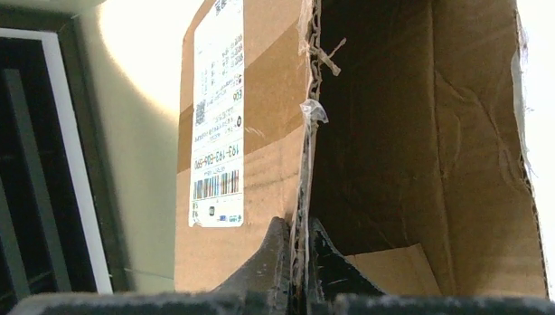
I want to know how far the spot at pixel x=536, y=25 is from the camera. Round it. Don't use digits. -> Twenty-one inches.
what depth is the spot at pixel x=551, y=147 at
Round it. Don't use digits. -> Twenty-one inches.
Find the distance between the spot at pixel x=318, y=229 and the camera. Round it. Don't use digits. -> Five inches.
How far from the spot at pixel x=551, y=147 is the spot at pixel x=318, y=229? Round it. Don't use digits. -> Twenty-three inches.
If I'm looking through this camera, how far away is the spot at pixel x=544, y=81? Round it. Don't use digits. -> Twenty-one inches.
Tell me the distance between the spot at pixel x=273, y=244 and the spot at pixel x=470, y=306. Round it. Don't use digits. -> Three inches.
